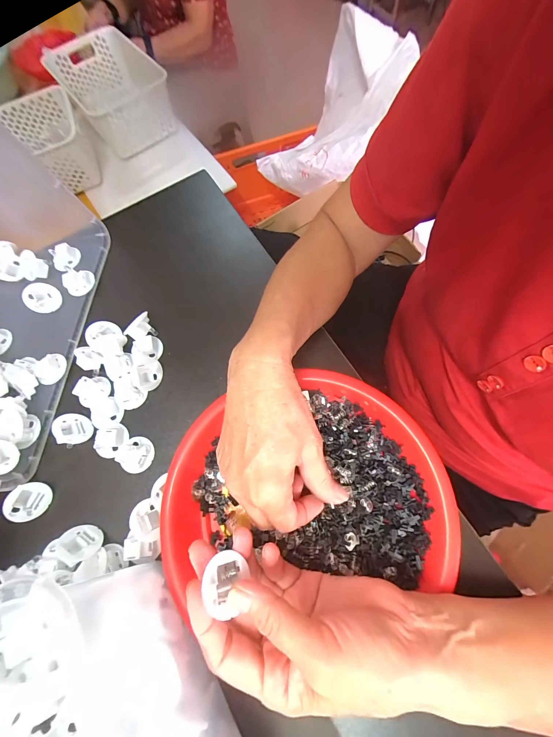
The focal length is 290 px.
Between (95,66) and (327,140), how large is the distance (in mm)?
661

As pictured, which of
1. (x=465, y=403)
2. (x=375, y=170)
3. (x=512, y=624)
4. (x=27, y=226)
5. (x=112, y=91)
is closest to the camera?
(x=512, y=624)

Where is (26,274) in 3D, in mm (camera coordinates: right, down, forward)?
(-292, -110, 337)

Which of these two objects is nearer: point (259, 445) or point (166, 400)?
point (259, 445)

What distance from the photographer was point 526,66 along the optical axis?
5.58 inches

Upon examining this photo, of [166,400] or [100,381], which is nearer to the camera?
[100,381]

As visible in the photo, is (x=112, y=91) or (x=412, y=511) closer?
(x=412, y=511)

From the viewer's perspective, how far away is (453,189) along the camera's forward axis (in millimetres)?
205

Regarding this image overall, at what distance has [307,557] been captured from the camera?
22.9 centimetres

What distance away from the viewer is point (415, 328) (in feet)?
1.108

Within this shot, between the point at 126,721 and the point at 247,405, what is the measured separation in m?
0.194

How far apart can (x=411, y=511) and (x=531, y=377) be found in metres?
0.137

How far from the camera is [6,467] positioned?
0.258 m

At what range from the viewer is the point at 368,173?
24.6 centimetres

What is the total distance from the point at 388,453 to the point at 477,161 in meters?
0.221

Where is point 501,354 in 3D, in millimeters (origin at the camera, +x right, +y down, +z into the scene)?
(174, -11, 222)

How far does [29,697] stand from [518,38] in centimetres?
42.9

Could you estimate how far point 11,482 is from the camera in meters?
0.260

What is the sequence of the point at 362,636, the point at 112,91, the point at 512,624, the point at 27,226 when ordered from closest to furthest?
1. the point at 362,636
2. the point at 512,624
3. the point at 27,226
4. the point at 112,91

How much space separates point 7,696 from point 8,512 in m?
0.133

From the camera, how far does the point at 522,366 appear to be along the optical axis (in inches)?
8.32

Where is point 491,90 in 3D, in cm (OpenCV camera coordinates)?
(11.8, -15.2, 15.8)

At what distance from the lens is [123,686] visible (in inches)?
6.89
